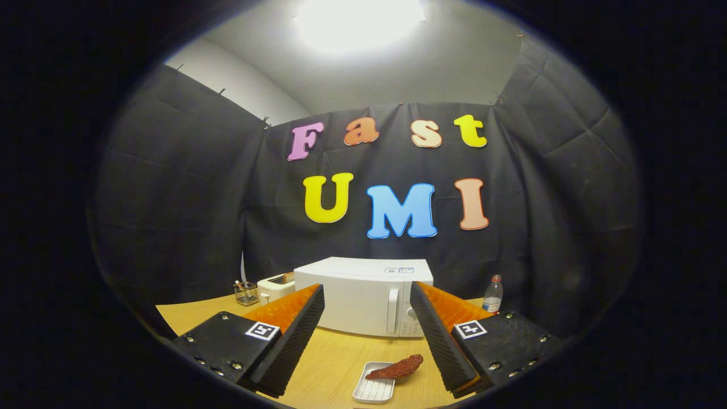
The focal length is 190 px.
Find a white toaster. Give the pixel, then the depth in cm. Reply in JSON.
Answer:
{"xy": [275, 287], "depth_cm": 50.5}

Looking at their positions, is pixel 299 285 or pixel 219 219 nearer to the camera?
pixel 299 285

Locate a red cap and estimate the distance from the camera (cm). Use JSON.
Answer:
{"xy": [497, 279], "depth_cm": 39.5}

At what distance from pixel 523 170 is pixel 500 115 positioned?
52.4 cm

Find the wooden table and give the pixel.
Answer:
(335, 358)

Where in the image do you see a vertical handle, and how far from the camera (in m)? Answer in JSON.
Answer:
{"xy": [392, 311], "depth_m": 0.391}

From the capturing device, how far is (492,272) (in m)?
0.73

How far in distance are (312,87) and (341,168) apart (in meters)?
1.96

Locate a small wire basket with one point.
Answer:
(246,293)

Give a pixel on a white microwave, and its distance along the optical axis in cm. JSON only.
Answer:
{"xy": [363, 299], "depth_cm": 43.5}

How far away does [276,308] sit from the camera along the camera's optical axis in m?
0.10

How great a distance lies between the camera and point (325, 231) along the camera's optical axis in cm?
97.9

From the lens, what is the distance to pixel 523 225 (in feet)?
2.32

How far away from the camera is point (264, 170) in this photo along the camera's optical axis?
3.676ft

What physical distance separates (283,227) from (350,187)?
487mm

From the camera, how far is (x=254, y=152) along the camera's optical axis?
1.14 meters

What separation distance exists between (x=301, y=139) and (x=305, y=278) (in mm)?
1087

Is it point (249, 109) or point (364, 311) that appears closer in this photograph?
point (364, 311)

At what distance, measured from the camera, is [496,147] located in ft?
2.78

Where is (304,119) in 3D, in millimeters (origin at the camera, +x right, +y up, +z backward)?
(-504, 812, -1202)

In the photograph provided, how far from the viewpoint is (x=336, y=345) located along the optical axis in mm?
381

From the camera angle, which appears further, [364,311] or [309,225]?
[309,225]

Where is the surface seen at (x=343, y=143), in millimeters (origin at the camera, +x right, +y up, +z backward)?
(-162, 490, -1084)
